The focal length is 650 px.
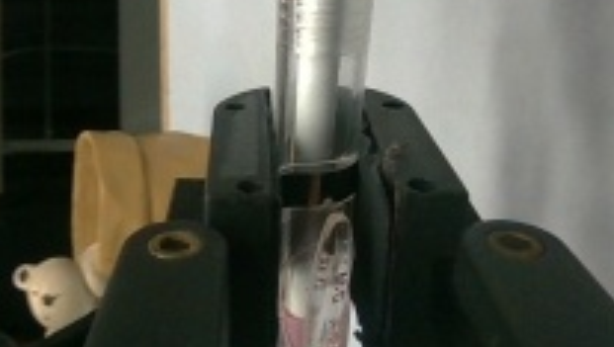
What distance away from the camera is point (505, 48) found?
0.160m

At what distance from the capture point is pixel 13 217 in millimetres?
1507

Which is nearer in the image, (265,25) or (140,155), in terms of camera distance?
(140,155)

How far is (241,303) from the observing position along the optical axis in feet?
0.258

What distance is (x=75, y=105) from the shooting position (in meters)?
1.662

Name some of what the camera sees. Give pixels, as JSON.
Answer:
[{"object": "clear pen", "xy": [315, 256]}]

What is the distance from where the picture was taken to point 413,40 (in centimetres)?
19.2

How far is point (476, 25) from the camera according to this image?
0.169 m

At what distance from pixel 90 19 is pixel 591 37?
169.9 cm

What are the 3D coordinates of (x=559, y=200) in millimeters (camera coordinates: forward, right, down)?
(150, 55, 6)

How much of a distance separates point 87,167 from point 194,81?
0.106 metres

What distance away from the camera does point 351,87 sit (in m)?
0.078

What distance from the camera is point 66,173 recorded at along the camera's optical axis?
5.317ft

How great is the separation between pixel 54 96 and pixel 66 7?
0.786 feet

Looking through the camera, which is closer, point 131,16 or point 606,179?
point 606,179

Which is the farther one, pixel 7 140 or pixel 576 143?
pixel 7 140

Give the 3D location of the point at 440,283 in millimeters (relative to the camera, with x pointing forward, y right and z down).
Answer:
(80, 16, 13)

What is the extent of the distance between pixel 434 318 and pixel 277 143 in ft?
0.097
